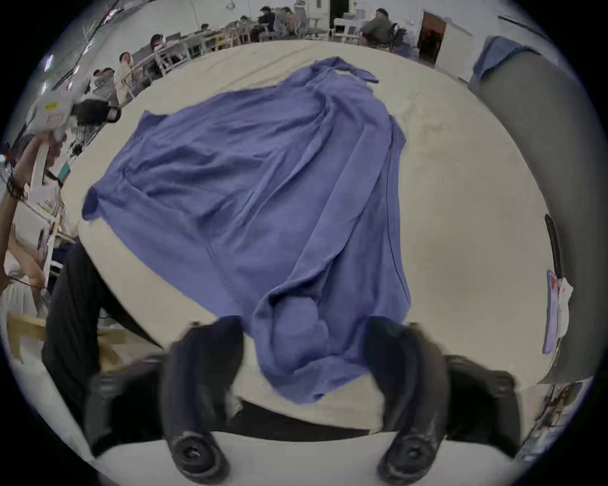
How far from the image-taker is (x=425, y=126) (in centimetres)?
22.4

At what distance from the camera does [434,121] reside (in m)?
0.235

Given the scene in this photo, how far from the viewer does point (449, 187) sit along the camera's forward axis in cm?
17.4

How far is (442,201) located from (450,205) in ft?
0.043

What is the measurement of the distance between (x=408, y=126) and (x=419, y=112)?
9.3cm

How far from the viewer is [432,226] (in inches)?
6.41

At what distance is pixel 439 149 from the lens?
20.1 centimetres

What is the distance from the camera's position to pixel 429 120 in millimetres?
235

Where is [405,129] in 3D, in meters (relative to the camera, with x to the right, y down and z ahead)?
(0.158, -0.178, 0.216)

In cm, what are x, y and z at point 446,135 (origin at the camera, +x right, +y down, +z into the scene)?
(25.9, -19.7, 22.0)

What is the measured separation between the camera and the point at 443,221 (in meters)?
0.159

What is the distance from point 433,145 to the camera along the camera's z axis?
204 mm

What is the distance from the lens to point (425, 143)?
0.670 feet

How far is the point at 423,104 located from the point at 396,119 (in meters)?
0.159

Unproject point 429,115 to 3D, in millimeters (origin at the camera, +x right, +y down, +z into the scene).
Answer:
(255, -261, 244)

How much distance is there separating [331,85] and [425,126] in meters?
0.193
